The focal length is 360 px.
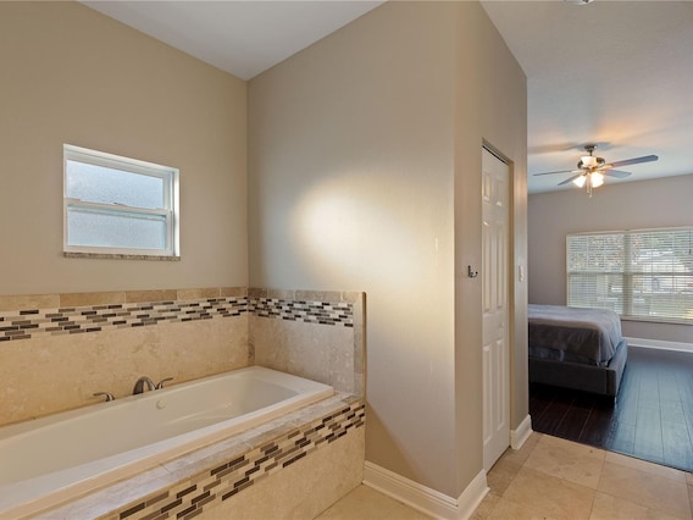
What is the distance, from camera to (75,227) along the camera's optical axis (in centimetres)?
226

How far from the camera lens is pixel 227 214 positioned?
2.95 metres

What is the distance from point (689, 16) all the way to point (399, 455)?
3.14 m

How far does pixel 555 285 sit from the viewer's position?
6371 millimetres

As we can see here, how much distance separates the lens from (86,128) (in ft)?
7.32

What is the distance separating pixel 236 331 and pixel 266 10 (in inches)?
89.3

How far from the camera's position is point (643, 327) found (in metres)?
5.52

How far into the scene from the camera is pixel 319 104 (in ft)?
8.15

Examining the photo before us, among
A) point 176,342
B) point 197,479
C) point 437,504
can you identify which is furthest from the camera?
point 176,342

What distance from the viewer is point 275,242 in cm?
282

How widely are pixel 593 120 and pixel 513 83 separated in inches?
64.4

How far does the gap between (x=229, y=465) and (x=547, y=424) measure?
2547mm

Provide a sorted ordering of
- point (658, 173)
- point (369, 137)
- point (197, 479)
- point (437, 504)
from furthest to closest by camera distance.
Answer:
point (658, 173) → point (369, 137) → point (437, 504) → point (197, 479)

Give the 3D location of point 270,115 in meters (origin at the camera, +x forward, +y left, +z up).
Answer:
(2.86, 0.60, 1.15)

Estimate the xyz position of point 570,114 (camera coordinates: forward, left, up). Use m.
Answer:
(3.40, -2.20, 1.43)

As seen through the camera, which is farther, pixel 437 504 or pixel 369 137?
pixel 369 137

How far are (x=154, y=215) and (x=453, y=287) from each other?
7.02 feet

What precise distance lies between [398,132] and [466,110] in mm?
387

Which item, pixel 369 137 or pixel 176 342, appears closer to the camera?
pixel 369 137

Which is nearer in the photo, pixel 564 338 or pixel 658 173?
pixel 564 338

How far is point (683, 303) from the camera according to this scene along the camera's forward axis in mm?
5208

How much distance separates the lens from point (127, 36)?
2405mm

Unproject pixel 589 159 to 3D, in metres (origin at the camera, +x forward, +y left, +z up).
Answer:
(4.22, -2.97, 1.23)
